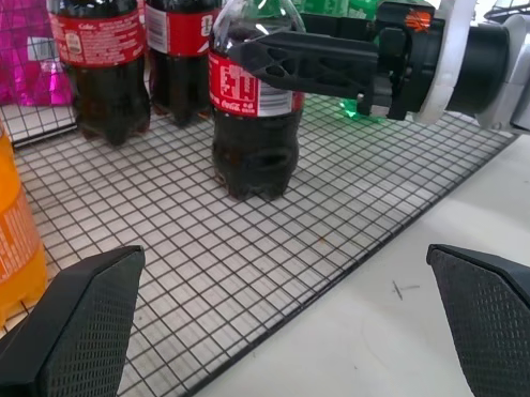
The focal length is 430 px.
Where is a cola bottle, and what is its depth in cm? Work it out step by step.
Position in the image: (96, 30)
Edges: (62, 58), (144, 38)
Size in pixels = √((144 - 62)² + (58 - 38)²) = 84 px
Actual size ≈ 5.9 cm
Depth = focal length × actual size / size in pixels = 430 × 5.9 / 84 = 30.2 cm
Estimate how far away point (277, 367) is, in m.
0.205
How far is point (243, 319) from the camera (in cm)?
22.6
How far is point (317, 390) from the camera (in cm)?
19.7
